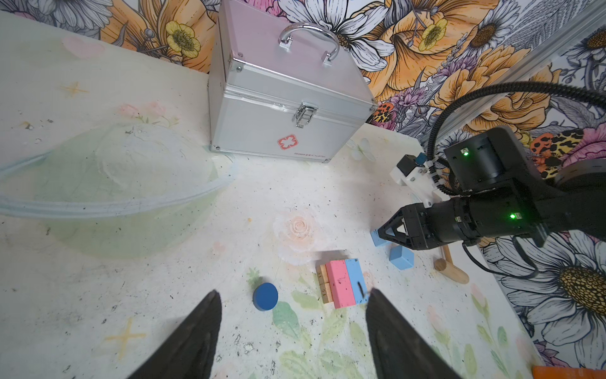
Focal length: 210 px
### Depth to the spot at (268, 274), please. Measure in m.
0.303 meters

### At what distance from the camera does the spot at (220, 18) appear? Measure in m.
0.316 meters

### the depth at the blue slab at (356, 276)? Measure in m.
0.332 meters

